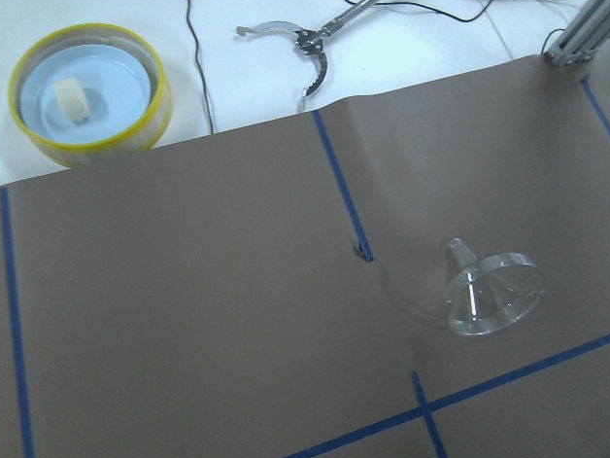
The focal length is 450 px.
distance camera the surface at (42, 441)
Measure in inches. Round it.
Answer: 18 inches from the camera.
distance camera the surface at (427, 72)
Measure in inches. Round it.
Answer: 31 inches from the camera.
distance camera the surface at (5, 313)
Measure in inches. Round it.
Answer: 19 inches from the camera.
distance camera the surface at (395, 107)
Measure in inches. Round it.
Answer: 25 inches from the camera.
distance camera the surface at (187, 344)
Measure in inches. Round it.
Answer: 20 inches from the camera.
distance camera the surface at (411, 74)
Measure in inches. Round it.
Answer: 30 inches from the camera.
